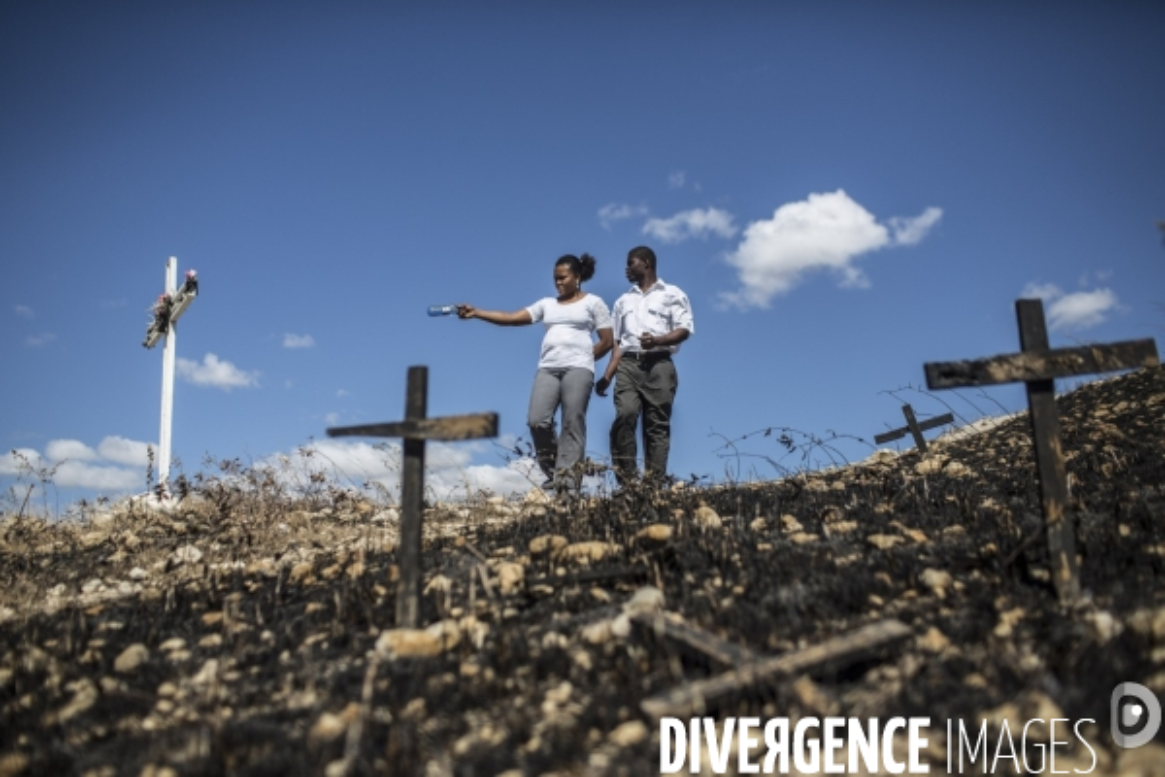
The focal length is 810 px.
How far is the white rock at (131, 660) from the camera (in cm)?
310.7
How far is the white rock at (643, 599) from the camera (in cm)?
307.6
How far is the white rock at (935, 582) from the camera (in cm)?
318.4
